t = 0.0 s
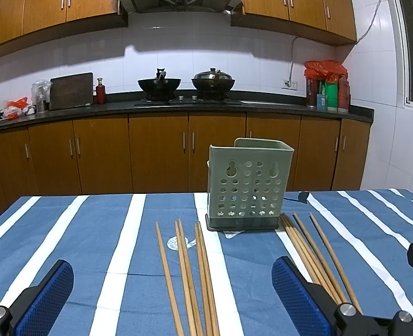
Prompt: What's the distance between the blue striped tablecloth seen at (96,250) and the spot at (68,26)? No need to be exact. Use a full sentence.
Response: The estimated distance from the spot at (68,26) to the blue striped tablecloth seen at (96,250) is 1.9 m.

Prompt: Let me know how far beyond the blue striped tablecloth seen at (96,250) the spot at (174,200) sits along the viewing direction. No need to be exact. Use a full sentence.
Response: The difference in camera distance, the spot at (174,200) minus the blue striped tablecloth seen at (96,250), is 0.2 m.

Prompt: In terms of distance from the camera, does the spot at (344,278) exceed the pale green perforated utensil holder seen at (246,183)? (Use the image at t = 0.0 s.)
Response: Nope

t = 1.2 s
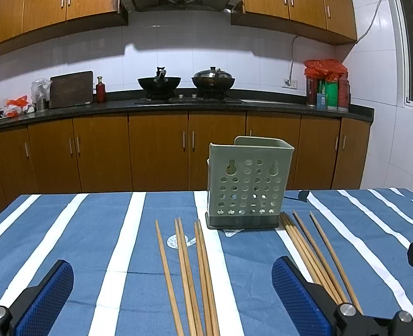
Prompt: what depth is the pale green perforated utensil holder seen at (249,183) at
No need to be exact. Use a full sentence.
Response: The estimated depth of the pale green perforated utensil holder seen at (249,183) from the camera is 0.4 m.

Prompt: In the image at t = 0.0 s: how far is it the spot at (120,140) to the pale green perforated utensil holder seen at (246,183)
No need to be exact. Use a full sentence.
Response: The 3D distance between the spot at (120,140) and the pale green perforated utensil holder seen at (246,183) comes to 1.3 m.

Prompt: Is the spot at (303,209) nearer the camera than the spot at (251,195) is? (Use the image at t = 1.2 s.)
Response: Nope

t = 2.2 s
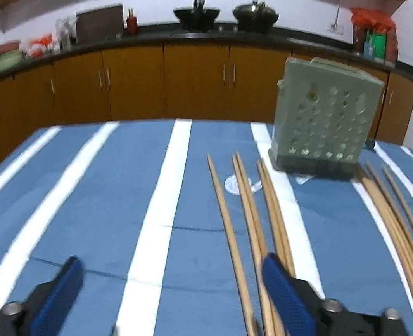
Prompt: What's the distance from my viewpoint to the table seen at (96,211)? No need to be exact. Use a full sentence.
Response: The distance from the camera to the table seen at (96,211) is 0.2 m.

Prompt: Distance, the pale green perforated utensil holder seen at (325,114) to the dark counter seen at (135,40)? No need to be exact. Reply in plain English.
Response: Straight-line distance, the pale green perforated utensil holder seen at (325,114) to the dark counter seen at (135,40): 1.3 m.

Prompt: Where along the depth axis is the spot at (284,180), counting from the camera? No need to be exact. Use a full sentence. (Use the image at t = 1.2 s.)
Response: The distance between the lens and the spot at (284,180) is 0.4 m.

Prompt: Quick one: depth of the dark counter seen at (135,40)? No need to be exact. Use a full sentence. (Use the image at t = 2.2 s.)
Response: The dark counter seen at (135,40) is at a depth of 1.2 m.

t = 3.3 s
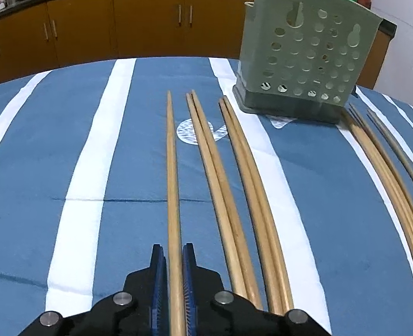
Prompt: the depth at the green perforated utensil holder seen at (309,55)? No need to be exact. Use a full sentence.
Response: From where the picture was taken, the green perforated utensil holder seen at (309,55) is about 0.2 m away.

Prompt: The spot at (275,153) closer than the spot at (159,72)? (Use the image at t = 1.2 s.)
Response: Yep

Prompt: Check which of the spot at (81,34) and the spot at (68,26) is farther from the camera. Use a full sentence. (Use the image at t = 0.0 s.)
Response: Comparing how far the spot at (81,34) and the spot at (68,26) are from the camera, the farther is the spot at (81,34).

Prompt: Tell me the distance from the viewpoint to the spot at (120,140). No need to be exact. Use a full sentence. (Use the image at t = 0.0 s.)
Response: From where the picture was taken, the spot at (120,140) is about 1.5 m away.

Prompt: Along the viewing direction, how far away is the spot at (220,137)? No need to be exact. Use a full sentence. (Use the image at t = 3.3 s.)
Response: The spot at (220,137) has a depth from the camera of 0.2 m.

